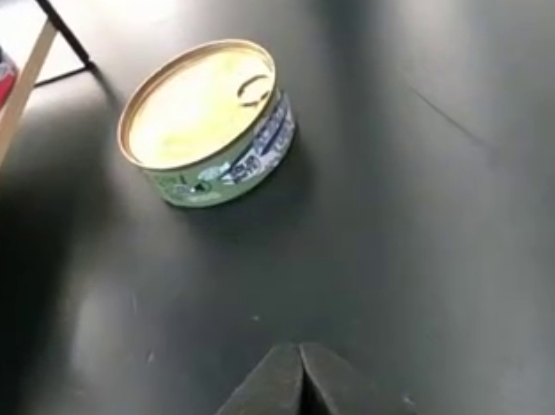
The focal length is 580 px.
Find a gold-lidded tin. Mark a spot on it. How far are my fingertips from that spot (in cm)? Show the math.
Where the fingertips would meet: at (303, 373), depth ≈ 11.0 cm
Gold-lidded tin: at (203, 126), depth ≈ 26.7 cm
Forward = object depth − fingertip depth = 26.7 − 11.0 = 15.7 cm
Right of the fingertips ≈ -3.2 cm
Down from the fingertips ≈ -8.7 cm
Straight-line distance = √(forward² + right² + down²) = √(15.7² + (-3.2)² + (-8.7)²) = 18.2 cm
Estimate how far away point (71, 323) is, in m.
0.277
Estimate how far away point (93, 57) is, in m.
0.410
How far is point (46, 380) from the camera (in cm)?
26.4
